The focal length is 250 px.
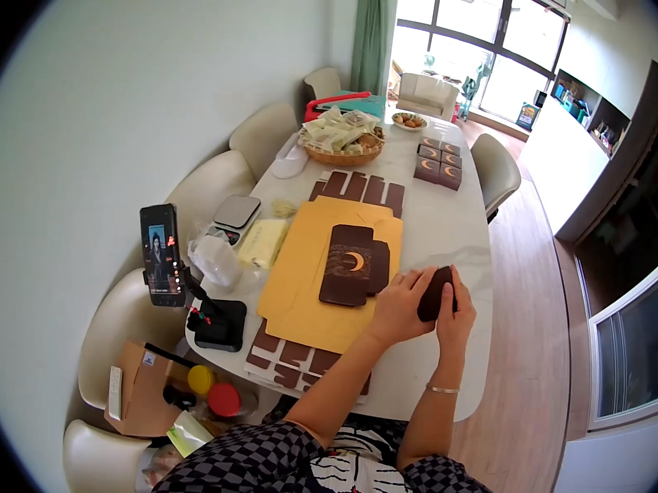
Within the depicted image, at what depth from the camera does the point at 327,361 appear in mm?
478

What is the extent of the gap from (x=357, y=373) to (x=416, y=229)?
46.5 centimetres

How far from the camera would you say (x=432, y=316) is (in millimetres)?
385

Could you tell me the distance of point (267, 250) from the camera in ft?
2.100

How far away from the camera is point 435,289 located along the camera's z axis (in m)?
0.388

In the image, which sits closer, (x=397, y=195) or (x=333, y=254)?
(x=333, y=254)

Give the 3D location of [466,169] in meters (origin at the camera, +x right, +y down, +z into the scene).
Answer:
(0.550, -0.316, 0.884)

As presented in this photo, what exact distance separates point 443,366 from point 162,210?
1.672ft

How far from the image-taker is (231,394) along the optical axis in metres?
0.549

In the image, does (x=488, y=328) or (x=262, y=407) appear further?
(x=262, y=407)

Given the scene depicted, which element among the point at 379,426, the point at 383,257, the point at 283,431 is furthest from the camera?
the point at 383,257

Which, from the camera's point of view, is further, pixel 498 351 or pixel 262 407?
pixel 498 351

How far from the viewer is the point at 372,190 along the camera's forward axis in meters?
0.770

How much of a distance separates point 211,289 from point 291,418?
1.301 feet

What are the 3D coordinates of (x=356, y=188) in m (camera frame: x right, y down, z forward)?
(0.085, -0.181, 0.773)

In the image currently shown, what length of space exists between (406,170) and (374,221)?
315 millimetres

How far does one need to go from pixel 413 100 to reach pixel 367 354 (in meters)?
1.798

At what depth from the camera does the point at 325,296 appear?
541 millimetres

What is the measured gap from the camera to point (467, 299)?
364 mm

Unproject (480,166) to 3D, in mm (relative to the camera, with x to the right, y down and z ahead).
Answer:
(628, -342, 889)

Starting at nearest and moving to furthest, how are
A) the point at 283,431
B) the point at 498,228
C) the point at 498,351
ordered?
the point at 283,431, the point at 498,351, the point at 498,228

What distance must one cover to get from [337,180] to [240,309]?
1.635 ft

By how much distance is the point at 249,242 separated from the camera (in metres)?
0.658
